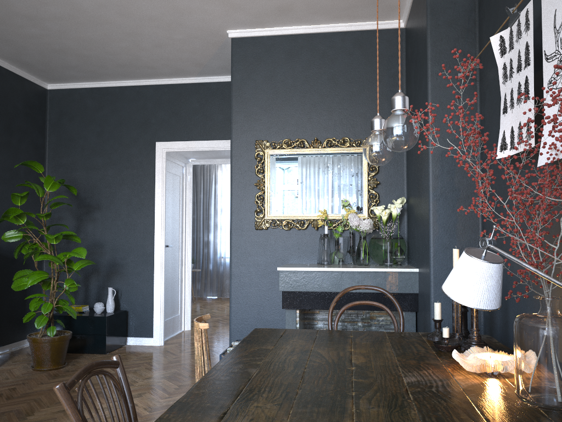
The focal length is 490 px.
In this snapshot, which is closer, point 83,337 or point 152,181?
point 83,337

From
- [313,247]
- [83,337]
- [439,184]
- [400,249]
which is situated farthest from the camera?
[83,337]

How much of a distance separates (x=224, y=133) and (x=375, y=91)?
196cm

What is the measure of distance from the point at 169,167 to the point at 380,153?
4.52m

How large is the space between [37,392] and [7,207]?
219cm

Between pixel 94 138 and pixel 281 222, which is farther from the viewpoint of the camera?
pixel 94 138

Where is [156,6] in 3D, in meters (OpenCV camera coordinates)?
(-0.98, -1.67, 3.83)

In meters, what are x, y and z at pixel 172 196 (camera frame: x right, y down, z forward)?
(-1.33, -0.27, 5.97)

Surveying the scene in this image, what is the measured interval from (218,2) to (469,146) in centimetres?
220

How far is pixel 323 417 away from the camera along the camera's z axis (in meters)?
1.21

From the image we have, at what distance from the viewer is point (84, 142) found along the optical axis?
5664 millimetres

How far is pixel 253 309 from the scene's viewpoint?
4153 mm

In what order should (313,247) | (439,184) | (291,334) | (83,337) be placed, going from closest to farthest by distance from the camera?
(291,334) → (439,184) → (313,247) → (83,337)

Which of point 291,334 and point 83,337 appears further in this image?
point 83,337

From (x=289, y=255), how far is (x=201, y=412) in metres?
2.91

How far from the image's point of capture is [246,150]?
13.9 ft

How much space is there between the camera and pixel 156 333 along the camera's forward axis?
5401mm

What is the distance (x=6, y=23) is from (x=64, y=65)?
0.98 meters

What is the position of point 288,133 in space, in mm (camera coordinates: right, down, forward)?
(68, -729, 4178)

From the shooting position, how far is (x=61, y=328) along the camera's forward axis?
16.5ft

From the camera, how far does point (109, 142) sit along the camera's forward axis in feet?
18.4

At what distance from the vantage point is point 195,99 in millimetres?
5501

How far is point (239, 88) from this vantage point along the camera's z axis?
4.26 meters
